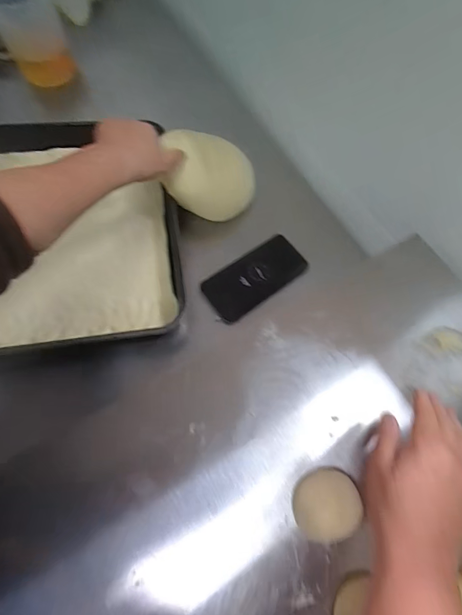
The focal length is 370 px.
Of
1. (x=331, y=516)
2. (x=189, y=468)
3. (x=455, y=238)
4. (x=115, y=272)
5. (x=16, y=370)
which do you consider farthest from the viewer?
(x=455, y=238)

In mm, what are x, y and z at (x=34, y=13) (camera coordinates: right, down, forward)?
(-325, -489, 672)

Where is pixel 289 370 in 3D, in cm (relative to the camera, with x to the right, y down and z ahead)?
(6.7, 7.1, 41.3)

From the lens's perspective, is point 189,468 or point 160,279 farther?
point 160,279

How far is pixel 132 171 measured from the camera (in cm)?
47.7

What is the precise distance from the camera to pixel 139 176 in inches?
19.41

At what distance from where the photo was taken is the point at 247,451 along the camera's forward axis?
1.235ft

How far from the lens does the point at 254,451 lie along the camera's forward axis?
37.6 cm

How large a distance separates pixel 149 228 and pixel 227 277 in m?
0.15

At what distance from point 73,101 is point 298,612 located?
899mm

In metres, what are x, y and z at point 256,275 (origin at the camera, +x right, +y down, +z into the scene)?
(0.041, -0.050, 0.587)

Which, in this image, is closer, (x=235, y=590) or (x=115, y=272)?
(x=235, y=590)

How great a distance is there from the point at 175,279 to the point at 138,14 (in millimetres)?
702

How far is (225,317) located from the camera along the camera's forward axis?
0.56m

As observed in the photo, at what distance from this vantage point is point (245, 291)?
1.888ft

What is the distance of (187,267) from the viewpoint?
2.143 ft

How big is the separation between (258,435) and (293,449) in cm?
3.9

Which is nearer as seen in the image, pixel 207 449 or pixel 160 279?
pixel 207 449

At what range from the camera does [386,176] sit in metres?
0.75

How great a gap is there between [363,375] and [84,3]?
3.343 ft

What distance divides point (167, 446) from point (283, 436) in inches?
4.68

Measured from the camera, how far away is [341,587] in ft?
1.06

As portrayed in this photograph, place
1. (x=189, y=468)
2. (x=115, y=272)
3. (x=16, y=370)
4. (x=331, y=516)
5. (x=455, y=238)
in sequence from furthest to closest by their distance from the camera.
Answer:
(x=455, y=238) → (x=115, y=272) → (x=16, y=370) → (x=189, y=468) → (x=331, y=516)
